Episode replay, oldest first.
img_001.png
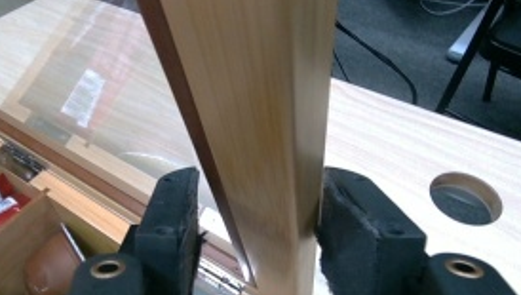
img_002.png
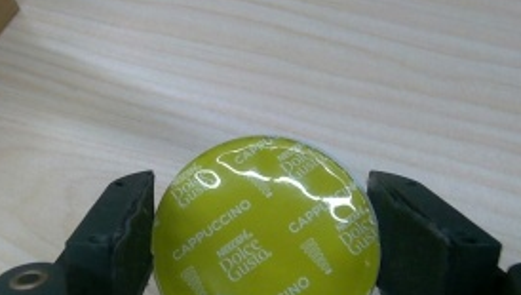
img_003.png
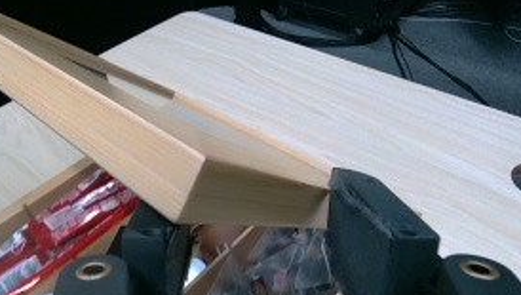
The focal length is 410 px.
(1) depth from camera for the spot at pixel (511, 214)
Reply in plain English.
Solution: About 14.3in.
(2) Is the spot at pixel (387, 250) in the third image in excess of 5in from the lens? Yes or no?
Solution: No.
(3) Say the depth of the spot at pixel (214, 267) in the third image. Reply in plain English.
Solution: The depth is 9.6in.
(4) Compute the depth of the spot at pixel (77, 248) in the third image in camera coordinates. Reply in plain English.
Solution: The camera is 9.9in from the spot at pixel (77, 248) in the third image.
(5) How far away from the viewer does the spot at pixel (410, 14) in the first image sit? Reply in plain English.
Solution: Somewhere near 70.5in.
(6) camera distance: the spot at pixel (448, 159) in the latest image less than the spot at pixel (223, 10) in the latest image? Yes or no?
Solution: Yes.
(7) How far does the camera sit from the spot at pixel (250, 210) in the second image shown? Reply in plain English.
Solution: It's about 3.2in away.
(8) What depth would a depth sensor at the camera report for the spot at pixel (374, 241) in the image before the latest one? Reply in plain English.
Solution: I'd estimate 3.3in.
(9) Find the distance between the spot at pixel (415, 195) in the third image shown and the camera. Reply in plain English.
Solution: It's about 15.0in away.
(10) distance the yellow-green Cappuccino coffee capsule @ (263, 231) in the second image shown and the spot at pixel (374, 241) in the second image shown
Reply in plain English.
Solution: The distance is about 0.9in.
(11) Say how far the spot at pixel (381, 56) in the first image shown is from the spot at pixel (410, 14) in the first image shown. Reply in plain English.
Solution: Estimated: 14.2in.
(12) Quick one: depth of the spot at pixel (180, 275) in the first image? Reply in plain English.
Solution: Looks like 2.8in.
